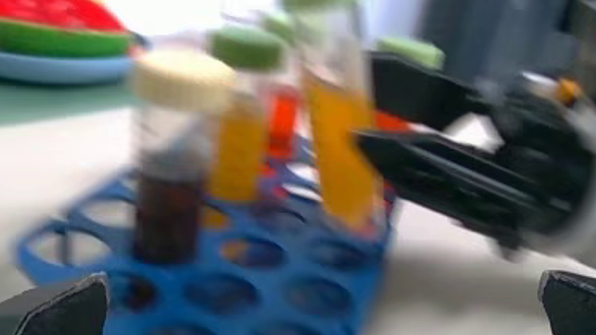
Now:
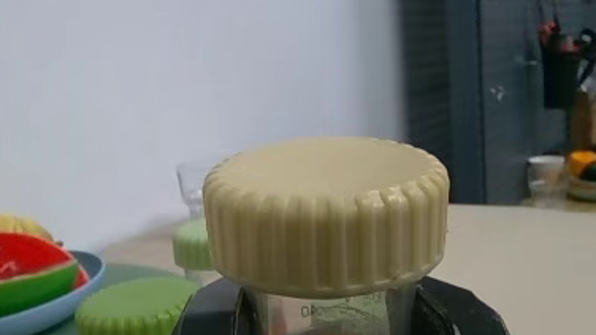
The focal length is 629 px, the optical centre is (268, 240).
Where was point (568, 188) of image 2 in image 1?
hidden
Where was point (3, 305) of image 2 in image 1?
[71, 50]
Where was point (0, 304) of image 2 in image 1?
[69, 48]
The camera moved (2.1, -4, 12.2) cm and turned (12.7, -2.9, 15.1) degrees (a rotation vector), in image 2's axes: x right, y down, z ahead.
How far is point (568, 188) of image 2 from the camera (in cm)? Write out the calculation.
In image 1: hidden, so can't triangulate
Depth by eye ≈ 120.0 cm
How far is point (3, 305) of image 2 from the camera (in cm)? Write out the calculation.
In image 1: (71, 50)
Lens distortion: small
Corrected for the turn = (71, 50) rotated by (-12.7, 2.9, -15.1) degrees = (88, 245)
Disparity in x = 88 - 3 = 85 px
Pixels from centre = 88 - 268 = -180 px
Depth = (focal length · move right - pixels from centre · move ahead) / disparity = (629 · 2.1 - (-180) · 12.2) / 85 = (1320.9 - (-2196)) / 85 = 3516.9 / 85 = 41.4 cm
